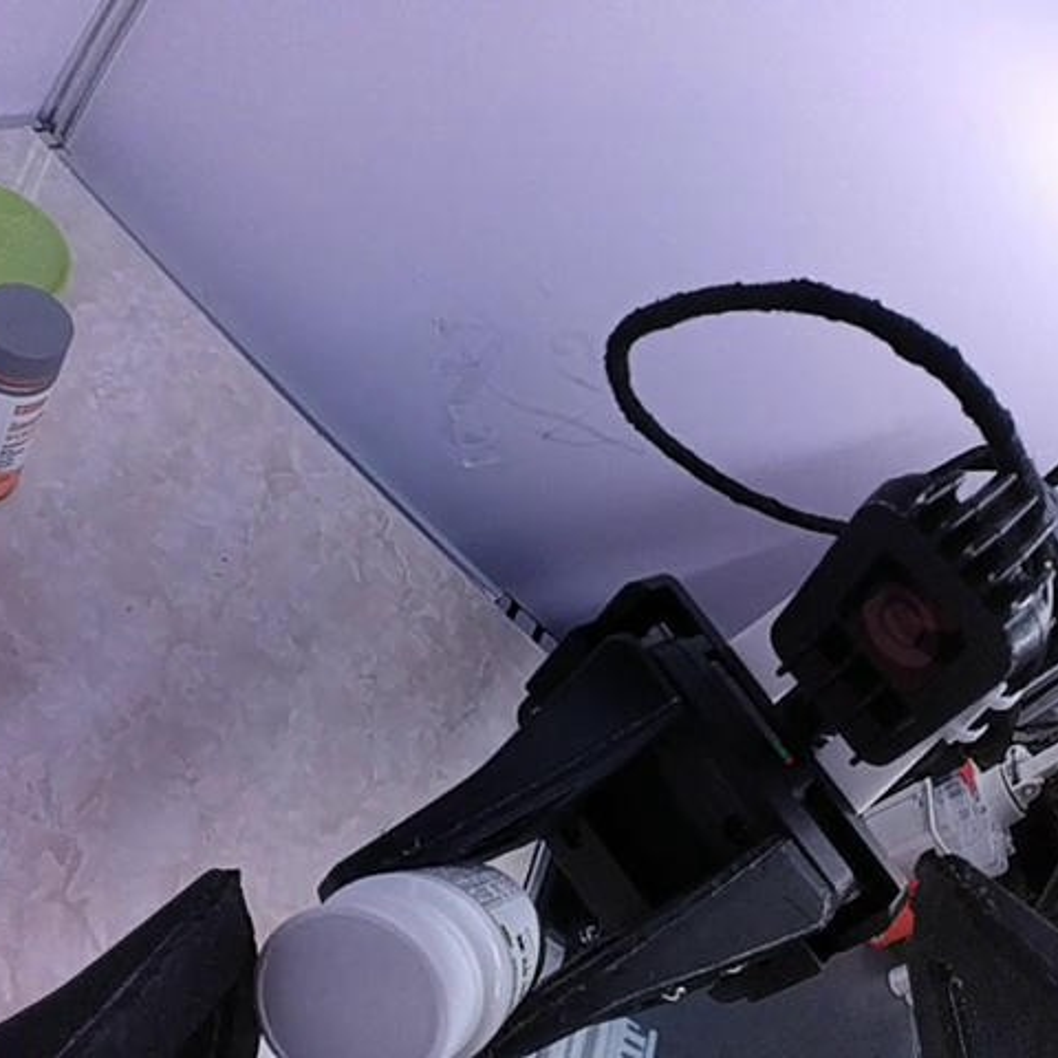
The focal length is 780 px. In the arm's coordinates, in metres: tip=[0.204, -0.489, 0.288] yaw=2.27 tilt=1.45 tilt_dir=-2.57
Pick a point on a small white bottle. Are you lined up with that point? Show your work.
Small white bottle: pixel (411, 964)
Going straight down, the gripper lands at: (499, 952)
Offset right in the image ≈ -0.018 m
Offset up in the image ≈ -0.009 m
Image right, in the arm's axes = (cos(yaw), sin(yaw)) = (cos(2.27), sin(2.27)) = (-0.644, 0.765)
Image up, in the arm's axes = (-sin(yaw), cos(yaw)) = (-0.765, -0.644)
Move = offset right × image right + offset up × image up = -0.018 × (-0.644, 0.765) + (-0.009) × (-0.765, -0.644) = (0.018, -0.008) m
Target = tip + move = (0.204, -0.489) + (0.018, -0.008) = (0.222, -0.497) m
Distance to move = √(0.018² + (-0.008)²) = 0.01970 m
Lined up (within 0.02 m)? 0.01970 < 0.02, so yes
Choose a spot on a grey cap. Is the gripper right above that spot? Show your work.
Grey cap: pixel (20, 331)
Going straight down, the gripper lands at: (499, 952)
Offset right in the image ≈ -0.182 m
Offset up in the image ≈ 0.234 m
Image right, in the arm's axes = (cos(yaw), sin(yaw)) = (cos(2.27), sin(2.27)) = (-0.644, 0.765)
Image up, in the arm's axes = (-sin(yaw), cos(yaw)) = (-0.765, -0.644)
Move = offset right × image right + offset up × image up = -0.182 × (-0.644, 0.765) + 0.234 × (-0.765, -0.644) = (-0.062, -0.290) m
Target = tip + move = (0.204, -0.489) + (-0.062, -0.290) = (0.142, -0.779) m
Distance to move = √((-0.062)² + (-0.290)²) = 0.297 m
Lined up (within 0.02 m)? 0.297 ≥ 0.02, so no
